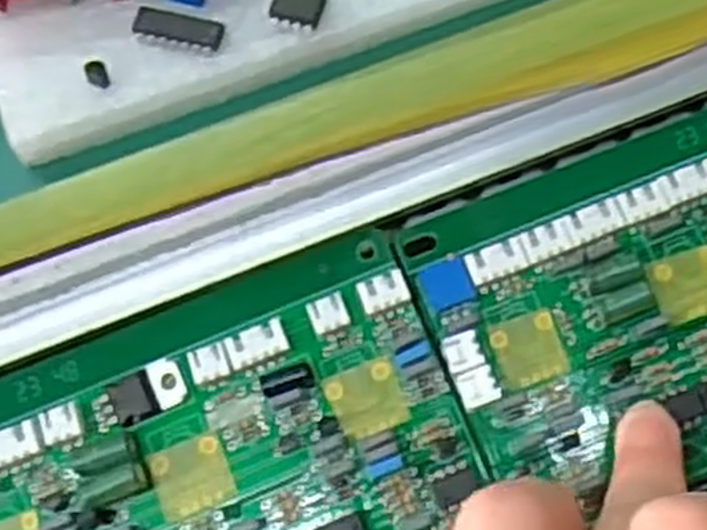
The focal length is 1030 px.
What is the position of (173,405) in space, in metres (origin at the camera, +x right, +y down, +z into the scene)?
(-0.038, 0.030, 0.221)

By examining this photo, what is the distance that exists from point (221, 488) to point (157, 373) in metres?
0.028

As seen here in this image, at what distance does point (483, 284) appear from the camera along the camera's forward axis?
222mm

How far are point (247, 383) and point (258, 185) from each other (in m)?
0.043

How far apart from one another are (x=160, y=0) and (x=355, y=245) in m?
0.068

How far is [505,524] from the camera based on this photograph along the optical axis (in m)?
0.156

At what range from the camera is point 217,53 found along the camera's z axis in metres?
0.219

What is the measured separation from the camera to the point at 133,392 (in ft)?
0.721

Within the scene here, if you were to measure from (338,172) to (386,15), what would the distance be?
0.036 metres

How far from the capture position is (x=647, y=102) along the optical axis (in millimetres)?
233

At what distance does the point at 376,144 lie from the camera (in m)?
0.226

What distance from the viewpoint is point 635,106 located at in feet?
0.766

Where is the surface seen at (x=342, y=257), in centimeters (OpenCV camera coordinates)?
(-0.3, -0.2, 23.2)

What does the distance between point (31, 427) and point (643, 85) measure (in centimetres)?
15.4

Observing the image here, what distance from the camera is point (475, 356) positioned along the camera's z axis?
0.217 m

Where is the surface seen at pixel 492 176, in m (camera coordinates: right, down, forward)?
(0.032, -0.020, 0.232)

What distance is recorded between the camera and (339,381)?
222 mm

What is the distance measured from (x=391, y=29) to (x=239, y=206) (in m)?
0.051
